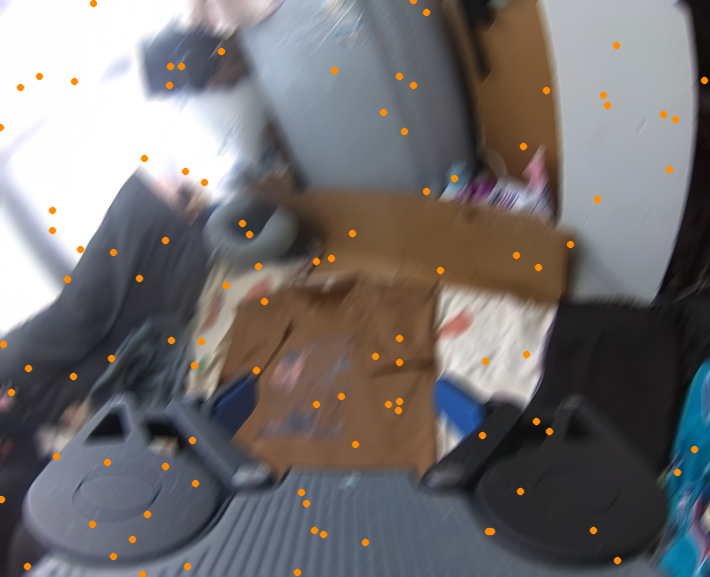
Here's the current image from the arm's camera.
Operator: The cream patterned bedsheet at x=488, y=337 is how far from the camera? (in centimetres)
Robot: Its depth is about 64.4 cm.
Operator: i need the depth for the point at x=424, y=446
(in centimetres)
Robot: It's 53.2 cm away.
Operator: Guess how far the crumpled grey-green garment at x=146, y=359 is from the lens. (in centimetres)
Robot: The depth is 81.3 cm.
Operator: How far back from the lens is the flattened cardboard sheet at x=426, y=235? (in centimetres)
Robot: The flattened cardboard sheet at x=426, y=235 sits about 77.9 cm away.
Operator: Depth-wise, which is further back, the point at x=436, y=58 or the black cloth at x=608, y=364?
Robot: Probably the point at x=436, y=58.
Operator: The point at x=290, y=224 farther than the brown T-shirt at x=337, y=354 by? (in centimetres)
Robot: 28.8 cm.
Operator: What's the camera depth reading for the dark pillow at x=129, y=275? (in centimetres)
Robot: That's 85.2 cm.
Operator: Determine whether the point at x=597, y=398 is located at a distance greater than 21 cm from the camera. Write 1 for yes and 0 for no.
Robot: 1
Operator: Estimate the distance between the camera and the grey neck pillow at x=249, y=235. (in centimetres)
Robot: The depth is 101.5 cm.
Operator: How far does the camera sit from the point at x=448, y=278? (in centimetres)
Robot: It's roughly 82.4 cm from the lens.
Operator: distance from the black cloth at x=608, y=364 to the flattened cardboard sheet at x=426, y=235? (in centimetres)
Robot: Around 51.1 cm, point to point.
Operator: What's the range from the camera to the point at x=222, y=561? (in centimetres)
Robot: Close to 3.4 cm.
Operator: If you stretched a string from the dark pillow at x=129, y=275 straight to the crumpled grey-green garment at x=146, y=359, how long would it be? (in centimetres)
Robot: Somewhere around 26.9 cm.
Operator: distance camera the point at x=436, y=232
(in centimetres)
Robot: Estimated at 74.8 cm.
